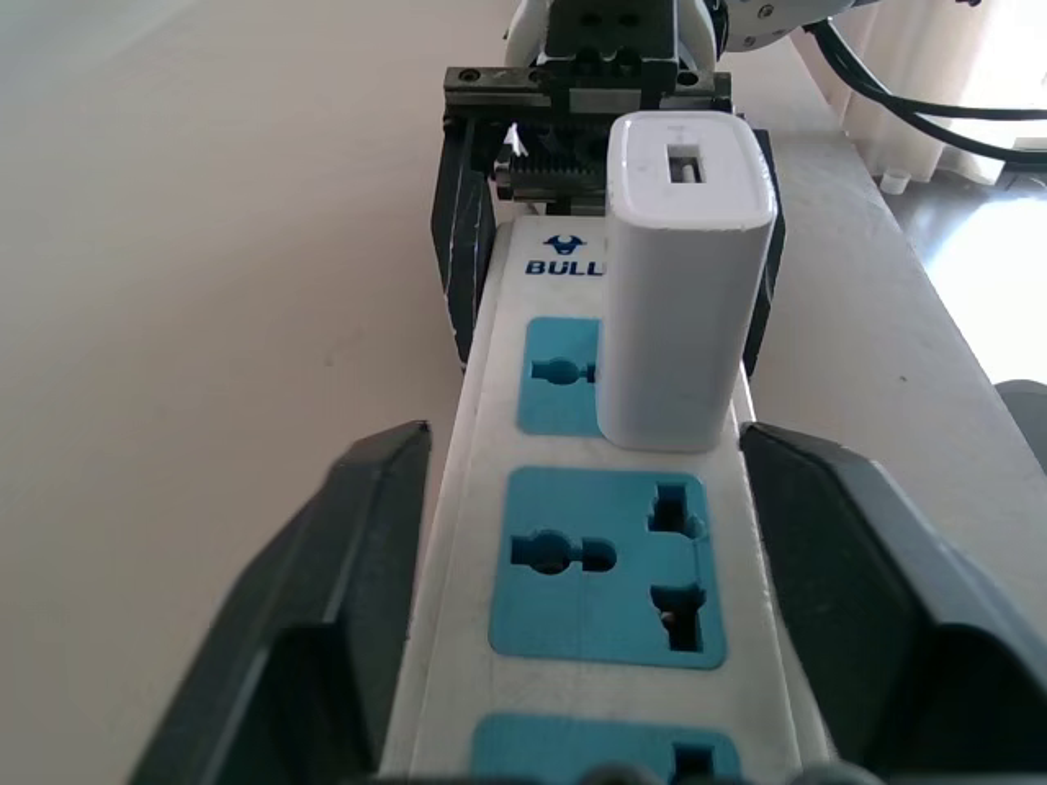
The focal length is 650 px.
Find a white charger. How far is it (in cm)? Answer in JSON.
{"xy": [692, 208], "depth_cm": 8.4}
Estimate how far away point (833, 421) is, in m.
0.167
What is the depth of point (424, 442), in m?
0.102
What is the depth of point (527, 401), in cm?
11.9
